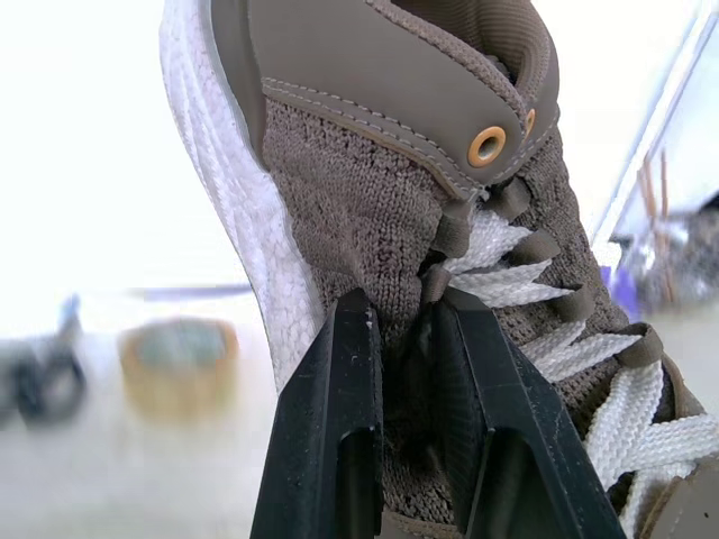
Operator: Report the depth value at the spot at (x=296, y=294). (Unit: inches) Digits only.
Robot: 4.2
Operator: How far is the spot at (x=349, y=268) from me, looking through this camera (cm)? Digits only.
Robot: 9.0
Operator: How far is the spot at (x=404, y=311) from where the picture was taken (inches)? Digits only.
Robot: 3.3
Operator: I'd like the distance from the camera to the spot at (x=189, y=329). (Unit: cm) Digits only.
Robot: 44.2
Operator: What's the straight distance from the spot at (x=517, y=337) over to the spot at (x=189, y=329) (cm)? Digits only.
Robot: 39.8
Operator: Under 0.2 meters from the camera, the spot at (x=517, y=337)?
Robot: Yes.
